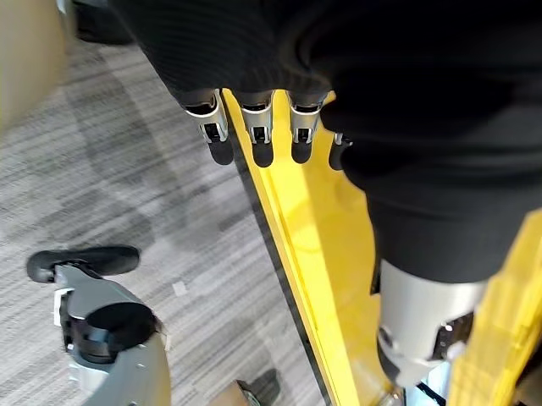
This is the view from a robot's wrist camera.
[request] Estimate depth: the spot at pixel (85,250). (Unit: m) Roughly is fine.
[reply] The camera is 0.56 metres from the spot at pixel (85,250).
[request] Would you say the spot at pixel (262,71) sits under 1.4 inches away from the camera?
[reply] no
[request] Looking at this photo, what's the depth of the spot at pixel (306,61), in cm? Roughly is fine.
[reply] 6 centimetres from the camera.
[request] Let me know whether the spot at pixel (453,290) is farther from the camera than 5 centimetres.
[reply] yes
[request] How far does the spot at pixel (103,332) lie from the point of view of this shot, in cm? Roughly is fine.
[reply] Estimated at 25 centimetres.
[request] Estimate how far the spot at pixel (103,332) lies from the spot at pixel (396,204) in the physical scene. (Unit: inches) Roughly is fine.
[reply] Close to 12 inches.
